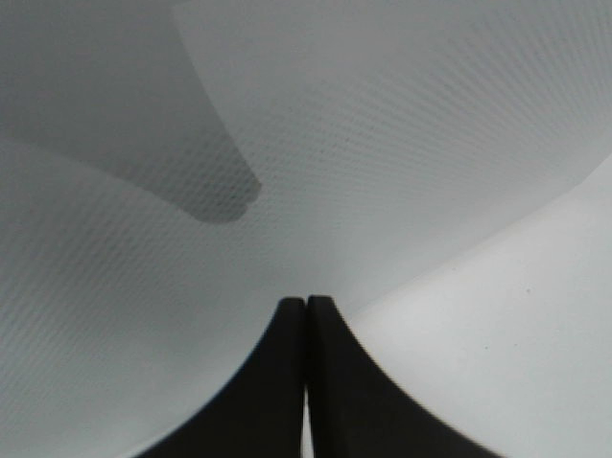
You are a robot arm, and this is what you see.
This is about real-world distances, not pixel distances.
Query: Between the spot at pixel x=557, y=220 and the spot at pixel x=466, y=363, what's the distance?
Result: Roughly 12 centimeters.
Query: How far into the scene is the spot at pixel x=395, y=444, counting from the camera?
Result: Roughly 6 centimeters.
Query: What is the depth value of the spot at pixel x=466, y=363?
Result: Roughly 26 centimeters.
Query: The spot at pixel x=572, y=415 and the spot at pixel x=557, y=220: which is further from the camera?
Result: The spot at pixel x=557, y=220.
Query: Need the farther of the spot at pixel x=334, y=403 and the spot at pixel x=553, y=440 from the camera.
Result: The spot at pixel x=553, y=440.
Query: Looking at this photo, what's the depth of the spot at pixel x=403, y=344?
Result: Roughly 27 centimeters.
